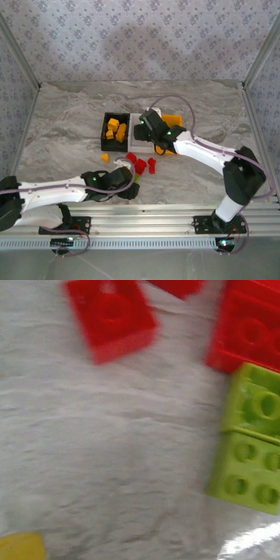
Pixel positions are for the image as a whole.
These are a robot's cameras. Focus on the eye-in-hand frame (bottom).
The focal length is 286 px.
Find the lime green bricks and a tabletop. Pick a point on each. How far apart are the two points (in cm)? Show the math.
Lime green bricks: pixel (258, 442), depth ≈ 13.1 cm
Tabletop: pixel (85, 449), depth ≈ 13.5 cm
Difference in the image plane ≈ 8.1 cm
Depth difference = 13.5 − 13.1 = 0.4 cm
Straight-line distance = √(difference in the image plane² + depth difference²) = √(8.1² + 0.4²) = 8.1 cm
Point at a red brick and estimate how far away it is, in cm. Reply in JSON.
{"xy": [263, 332], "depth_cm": 13.4}
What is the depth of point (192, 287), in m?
0.14
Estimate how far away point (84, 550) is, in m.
0.13
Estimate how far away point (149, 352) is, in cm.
14.5
